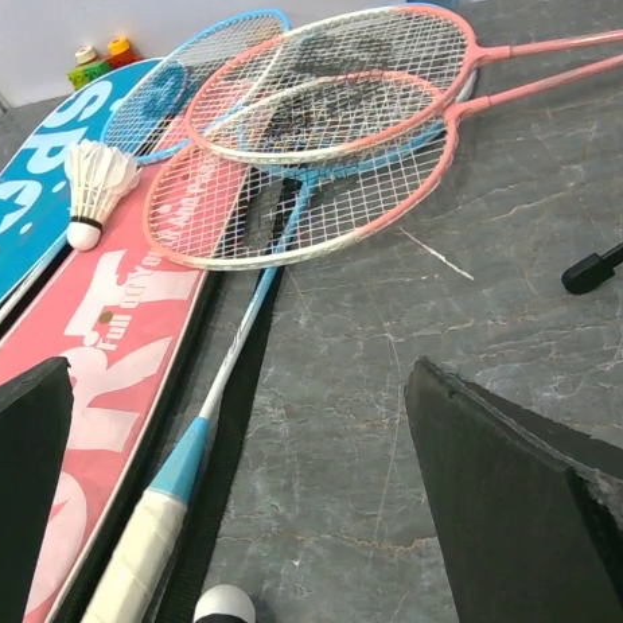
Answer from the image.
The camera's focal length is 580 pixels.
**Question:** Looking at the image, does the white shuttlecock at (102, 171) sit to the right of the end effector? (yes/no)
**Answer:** No.

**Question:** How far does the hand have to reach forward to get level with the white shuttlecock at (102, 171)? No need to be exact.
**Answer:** Roughly 30 cm.

